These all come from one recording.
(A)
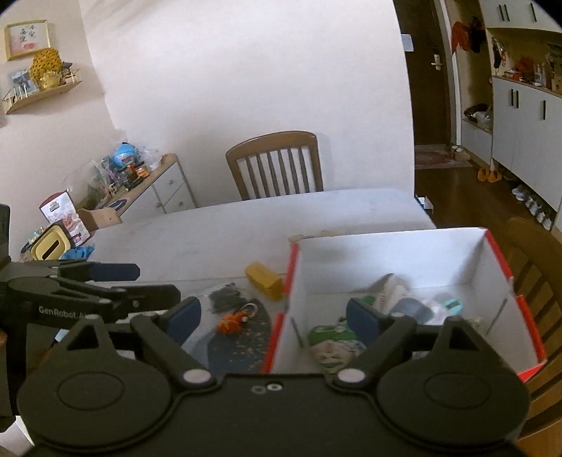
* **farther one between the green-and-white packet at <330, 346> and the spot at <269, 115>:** the spot at <269, 115>
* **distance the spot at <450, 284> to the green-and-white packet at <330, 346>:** 8.8 inches
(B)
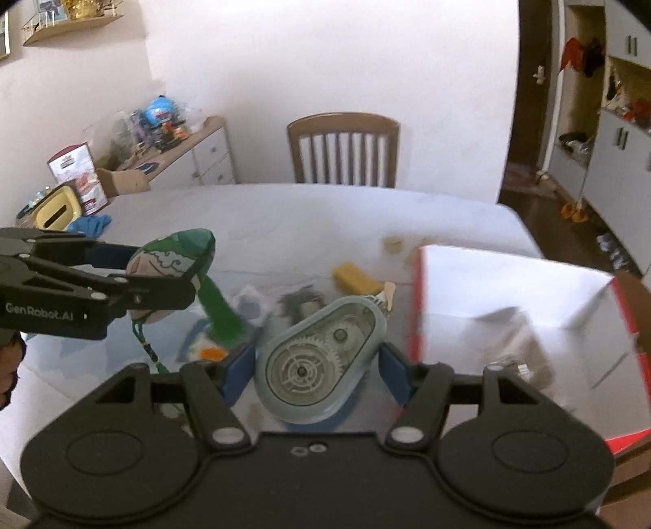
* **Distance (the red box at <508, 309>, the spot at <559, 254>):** 71.9 inches
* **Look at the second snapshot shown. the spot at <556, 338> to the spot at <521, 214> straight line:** 81.1 inches
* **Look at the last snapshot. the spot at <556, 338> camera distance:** 12.6 inches
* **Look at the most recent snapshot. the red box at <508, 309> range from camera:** 13.3 inches
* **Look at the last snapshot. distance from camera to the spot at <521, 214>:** 74.5 inches
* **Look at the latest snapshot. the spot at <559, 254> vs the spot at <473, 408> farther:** the spot at <559, 254>
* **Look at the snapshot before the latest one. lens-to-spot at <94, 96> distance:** 41.4 inches
